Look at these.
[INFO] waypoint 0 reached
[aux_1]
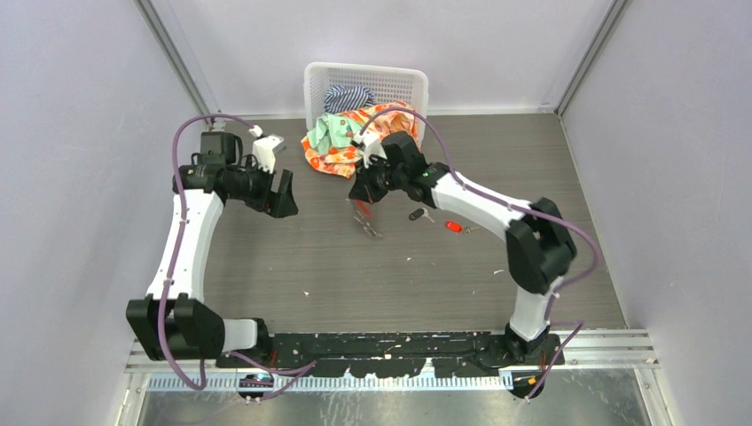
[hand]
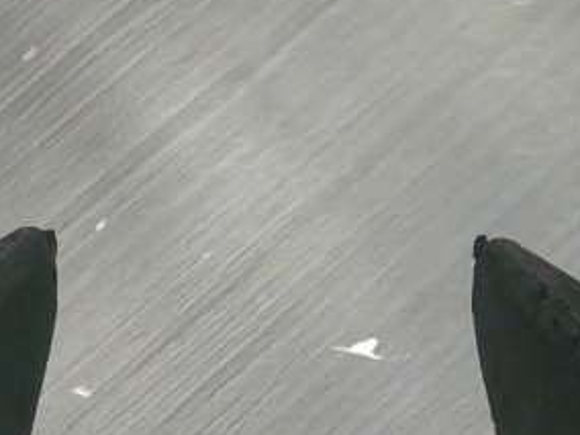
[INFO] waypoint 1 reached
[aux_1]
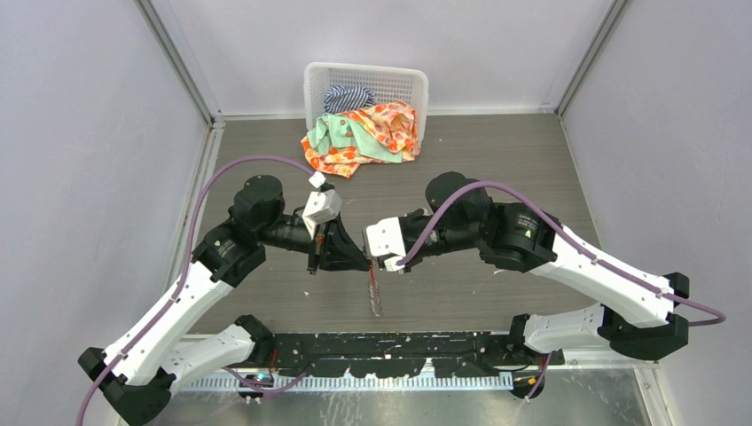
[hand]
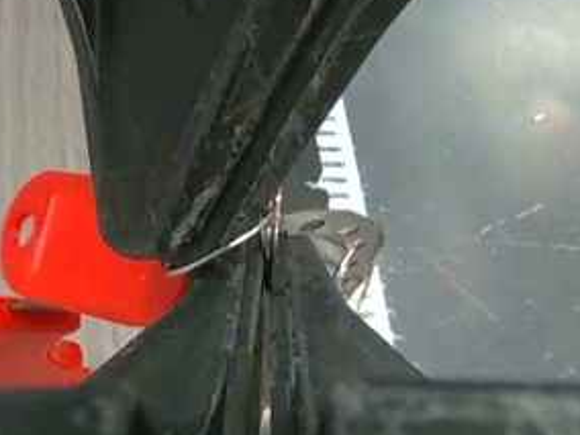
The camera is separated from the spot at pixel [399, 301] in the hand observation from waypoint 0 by 15.5 inches.
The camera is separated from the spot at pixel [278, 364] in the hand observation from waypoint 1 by 3.5 inches.
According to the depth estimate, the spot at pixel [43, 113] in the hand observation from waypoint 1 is 20.1 inches from the camera.
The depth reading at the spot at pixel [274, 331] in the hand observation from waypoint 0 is 15.1 inches.
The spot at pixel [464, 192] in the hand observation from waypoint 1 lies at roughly 22.3 inches from the camera.
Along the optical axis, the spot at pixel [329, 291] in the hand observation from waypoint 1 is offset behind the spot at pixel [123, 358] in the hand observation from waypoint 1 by 0.8 inches.
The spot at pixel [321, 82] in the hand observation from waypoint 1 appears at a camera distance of 4.1 inches.
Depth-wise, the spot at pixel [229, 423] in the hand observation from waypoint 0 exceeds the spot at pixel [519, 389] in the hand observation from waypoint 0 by 10.4 inches.
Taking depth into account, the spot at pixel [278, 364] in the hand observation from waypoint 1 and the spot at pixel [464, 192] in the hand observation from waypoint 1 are 19.3 inches apart.
